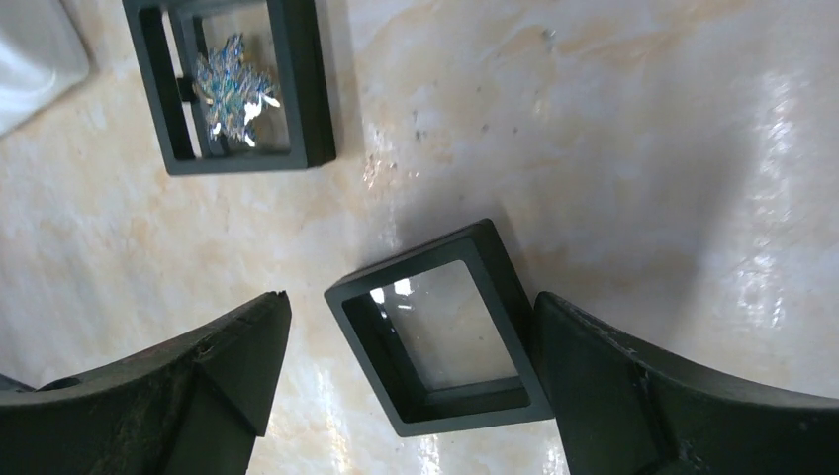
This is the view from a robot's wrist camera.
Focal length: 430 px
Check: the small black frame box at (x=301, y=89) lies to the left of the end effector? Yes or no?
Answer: yes
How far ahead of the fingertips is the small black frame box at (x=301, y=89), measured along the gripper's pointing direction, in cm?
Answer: 6
